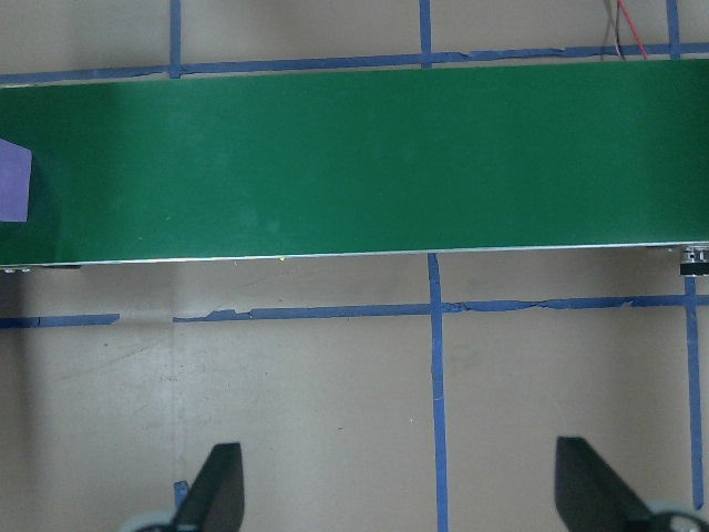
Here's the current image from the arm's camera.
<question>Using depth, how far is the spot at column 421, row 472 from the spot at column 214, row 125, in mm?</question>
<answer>361 mm</answer>
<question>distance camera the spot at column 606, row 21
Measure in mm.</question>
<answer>487 mm</answer>
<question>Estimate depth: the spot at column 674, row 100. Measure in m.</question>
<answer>0.414 m</answer>
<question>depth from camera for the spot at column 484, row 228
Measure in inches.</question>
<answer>16.2 in</answer>
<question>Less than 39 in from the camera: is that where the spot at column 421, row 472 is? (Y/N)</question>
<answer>Y</answer>
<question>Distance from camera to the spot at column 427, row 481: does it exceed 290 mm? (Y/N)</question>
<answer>Y</answer>
